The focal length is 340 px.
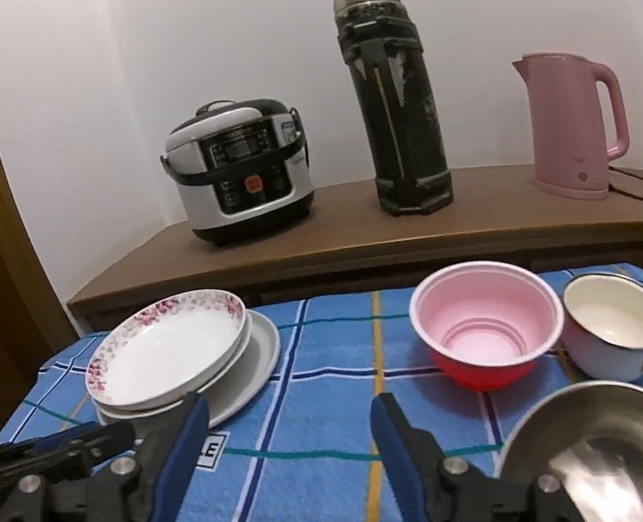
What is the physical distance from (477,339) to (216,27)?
0.805 metres

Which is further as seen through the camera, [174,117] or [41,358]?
[174,117]

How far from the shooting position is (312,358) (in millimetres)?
286

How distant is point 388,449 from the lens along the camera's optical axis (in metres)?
0.091

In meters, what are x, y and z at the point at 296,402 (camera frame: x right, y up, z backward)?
(-0.018, -0.107, -0.240)

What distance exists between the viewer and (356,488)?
164mm

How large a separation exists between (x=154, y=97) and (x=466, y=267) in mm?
804

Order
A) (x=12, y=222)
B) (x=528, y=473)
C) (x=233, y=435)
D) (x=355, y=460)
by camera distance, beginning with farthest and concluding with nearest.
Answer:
(x=12, y=222) > (x=233, y=435) > (x=355, y=460) > (x=528, y=473)

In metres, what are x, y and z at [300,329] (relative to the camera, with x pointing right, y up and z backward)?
(-0.021, -0.068, -0.331)

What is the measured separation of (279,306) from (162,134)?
2.043ft

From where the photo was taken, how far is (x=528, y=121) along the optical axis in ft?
2.061

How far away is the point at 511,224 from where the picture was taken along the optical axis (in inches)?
14.02

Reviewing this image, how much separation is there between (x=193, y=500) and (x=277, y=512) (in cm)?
6.2

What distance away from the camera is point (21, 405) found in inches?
11.07

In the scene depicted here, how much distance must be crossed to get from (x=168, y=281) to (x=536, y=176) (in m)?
0.607

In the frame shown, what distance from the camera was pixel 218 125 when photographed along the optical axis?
41.5 cm

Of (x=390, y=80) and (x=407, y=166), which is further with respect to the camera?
(x=407, y=166)

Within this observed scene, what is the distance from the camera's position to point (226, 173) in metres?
0.437

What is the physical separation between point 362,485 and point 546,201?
458 millimetres

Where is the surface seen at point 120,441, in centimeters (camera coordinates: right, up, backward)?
(-10.7, -9.4, -13.8)

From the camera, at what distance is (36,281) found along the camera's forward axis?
16.35 inches

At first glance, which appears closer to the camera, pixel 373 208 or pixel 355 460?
pixel 355 460

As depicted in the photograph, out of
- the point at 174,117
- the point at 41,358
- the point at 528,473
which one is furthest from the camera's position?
the point at 174,117
